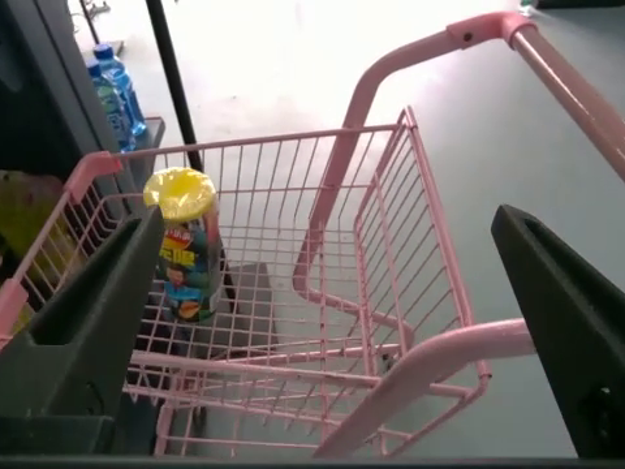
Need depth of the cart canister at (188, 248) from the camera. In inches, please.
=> 17.3 inches
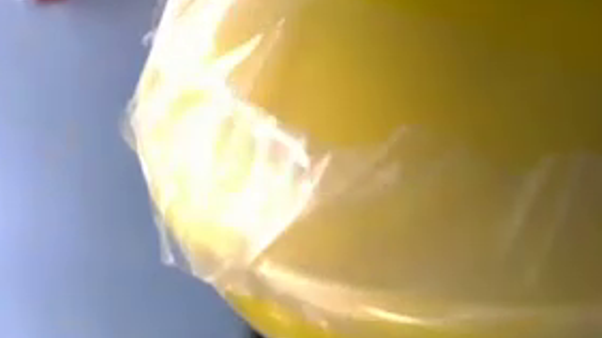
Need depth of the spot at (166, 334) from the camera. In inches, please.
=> 11.2 inches
